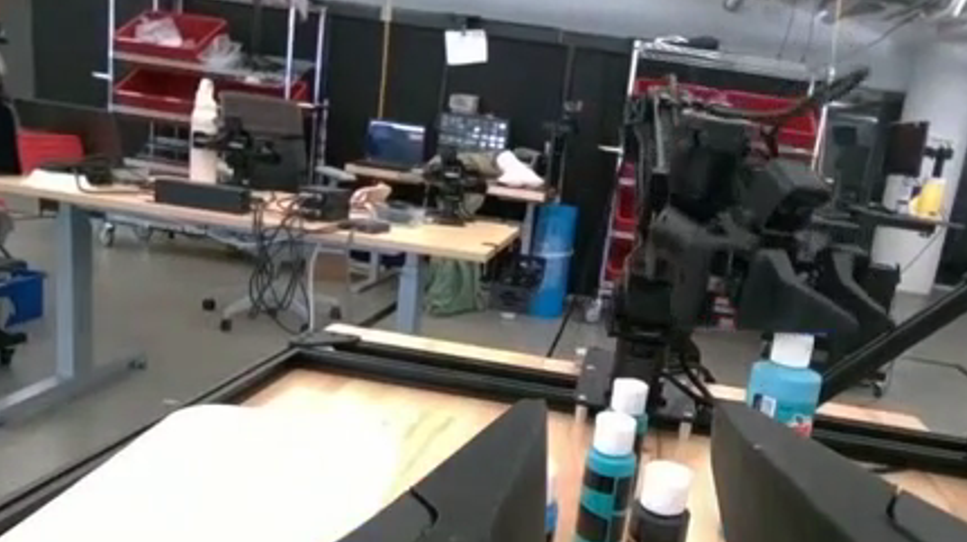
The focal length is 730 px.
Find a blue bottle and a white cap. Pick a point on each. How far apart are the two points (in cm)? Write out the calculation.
Blue bottle: pixel (783, 385), depth ≈ 49.5 cm
White cap: pixel (664, 475), depth ≈ 41.5 cm
Gap across the image ≈ 10.1 cm
Depth gap = 49.5 - 41.5 = 8.0 cm
Straight-line distance = √(gap across the image² + depth gap²) = √(10.1² + 8.0²) = 12.9 cm
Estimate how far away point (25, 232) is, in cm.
318.4
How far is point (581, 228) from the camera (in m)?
4.70
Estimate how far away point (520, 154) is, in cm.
464.2
